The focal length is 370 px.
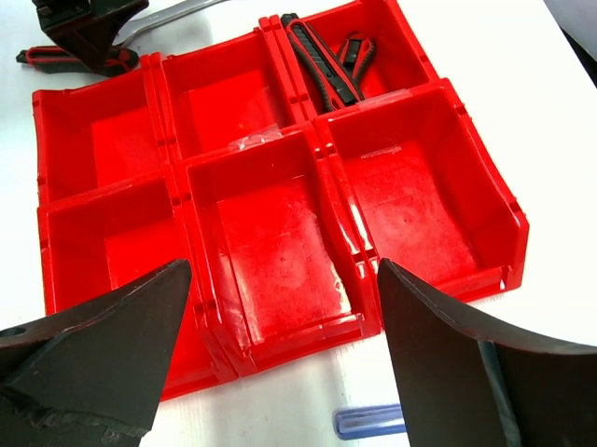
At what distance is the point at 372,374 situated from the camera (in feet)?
1.020

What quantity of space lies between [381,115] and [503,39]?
0.222 meters

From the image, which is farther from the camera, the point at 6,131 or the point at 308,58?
the point at 6,131

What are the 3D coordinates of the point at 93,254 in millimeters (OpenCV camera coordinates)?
(-193, 24, 341)

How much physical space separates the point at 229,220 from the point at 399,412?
22.8 cm

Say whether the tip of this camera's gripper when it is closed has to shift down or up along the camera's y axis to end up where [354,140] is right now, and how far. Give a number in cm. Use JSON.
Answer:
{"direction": "up", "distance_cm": 9.9}

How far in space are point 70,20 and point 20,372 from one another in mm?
401

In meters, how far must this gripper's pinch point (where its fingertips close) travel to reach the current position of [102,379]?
0.078

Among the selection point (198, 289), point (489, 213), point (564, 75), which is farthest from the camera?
point (564, 75)

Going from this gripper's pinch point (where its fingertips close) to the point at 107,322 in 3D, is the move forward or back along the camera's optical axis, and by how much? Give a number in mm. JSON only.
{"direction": "back", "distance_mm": 63}

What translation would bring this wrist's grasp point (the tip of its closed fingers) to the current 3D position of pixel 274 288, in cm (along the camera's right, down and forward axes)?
(-1.6, 3.8, 19.0)

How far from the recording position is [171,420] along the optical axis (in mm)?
314

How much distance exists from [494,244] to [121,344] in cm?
28.7

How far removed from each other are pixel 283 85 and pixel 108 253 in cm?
23.6

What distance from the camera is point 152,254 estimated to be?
360mm

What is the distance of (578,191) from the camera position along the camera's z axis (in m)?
0.345

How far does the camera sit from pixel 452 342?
8.0cm

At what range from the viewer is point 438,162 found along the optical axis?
1.128ft

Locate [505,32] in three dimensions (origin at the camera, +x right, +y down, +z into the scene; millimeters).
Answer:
(237, -226, 414)

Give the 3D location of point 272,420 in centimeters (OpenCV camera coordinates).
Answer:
(-2.2, 16.2, 30.7)

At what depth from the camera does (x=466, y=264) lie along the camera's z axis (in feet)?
1.080

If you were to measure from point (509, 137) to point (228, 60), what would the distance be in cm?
31.4

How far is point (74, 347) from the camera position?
0.243 feet

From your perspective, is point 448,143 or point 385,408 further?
point 448,143

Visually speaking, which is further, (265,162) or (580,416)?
(265,162)

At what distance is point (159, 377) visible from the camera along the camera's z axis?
4.68 inches

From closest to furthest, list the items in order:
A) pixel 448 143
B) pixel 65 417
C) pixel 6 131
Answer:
pixel 65 417 < pixel 448 143 < pixel 6 131
